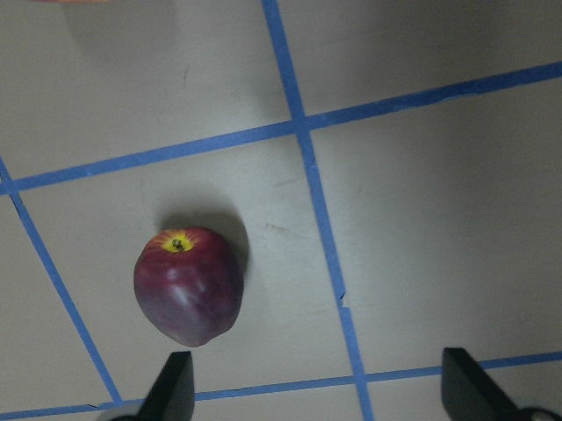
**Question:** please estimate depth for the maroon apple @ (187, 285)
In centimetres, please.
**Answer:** About 27.3 centimetres

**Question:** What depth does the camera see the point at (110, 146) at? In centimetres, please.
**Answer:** About 30.4 centimetres

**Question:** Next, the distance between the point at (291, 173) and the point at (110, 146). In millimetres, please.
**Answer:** About 137 millimetres

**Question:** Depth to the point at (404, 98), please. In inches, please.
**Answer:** About 10.7 inches

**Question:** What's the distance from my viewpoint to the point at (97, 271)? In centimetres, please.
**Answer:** About 34.8 centimetres

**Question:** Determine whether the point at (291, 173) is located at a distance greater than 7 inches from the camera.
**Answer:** Yes

